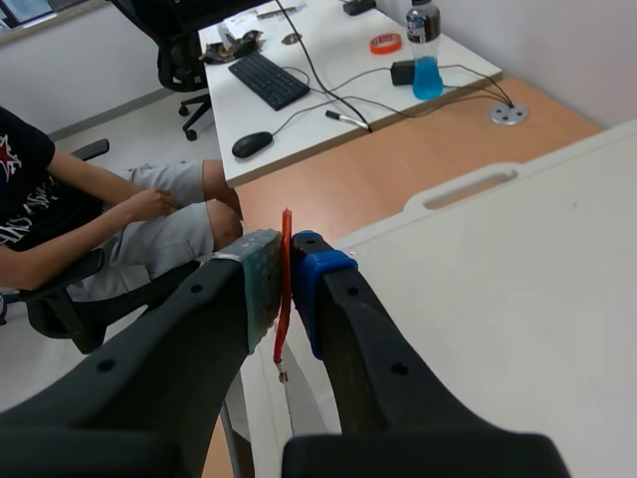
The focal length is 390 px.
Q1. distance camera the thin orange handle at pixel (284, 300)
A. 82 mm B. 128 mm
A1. B. 128 mm

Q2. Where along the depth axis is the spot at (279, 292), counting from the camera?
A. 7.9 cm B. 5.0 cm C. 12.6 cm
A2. C. 12.6 cm

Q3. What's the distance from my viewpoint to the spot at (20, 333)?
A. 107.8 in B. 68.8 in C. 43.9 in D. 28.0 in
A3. B. 68.8 in

